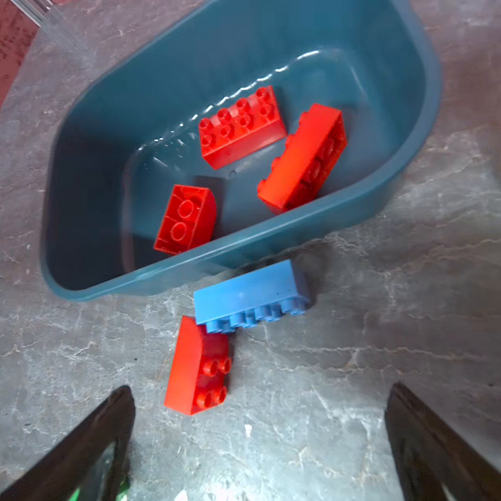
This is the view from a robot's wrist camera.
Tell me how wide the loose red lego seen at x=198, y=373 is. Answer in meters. approx. 0.035 m
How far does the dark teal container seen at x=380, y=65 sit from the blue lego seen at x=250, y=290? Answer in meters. approx. 0.143 m
